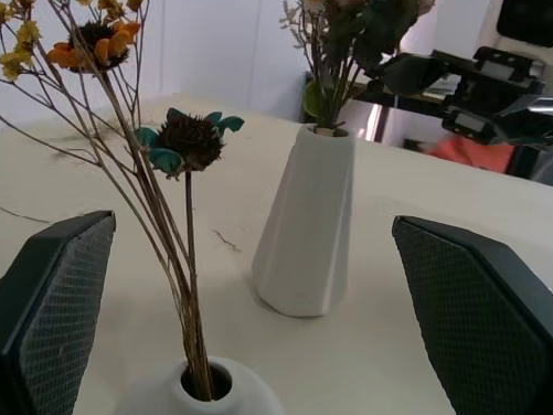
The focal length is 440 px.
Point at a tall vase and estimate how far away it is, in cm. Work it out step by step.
Pixel: (299, 265)
Edge pixels: (297, 316), (307, 127)
Size in pixels = √((307 − 297)² + (316 − 127)²) = 189 px
Physical size ≈ 14.3 cm
Distance from the camera = focal length × physical size / size in pixels = 440 × 14.3 / 189 = 33.3 cm
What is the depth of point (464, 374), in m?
0.074
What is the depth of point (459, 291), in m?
0.076
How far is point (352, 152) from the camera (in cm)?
30.5
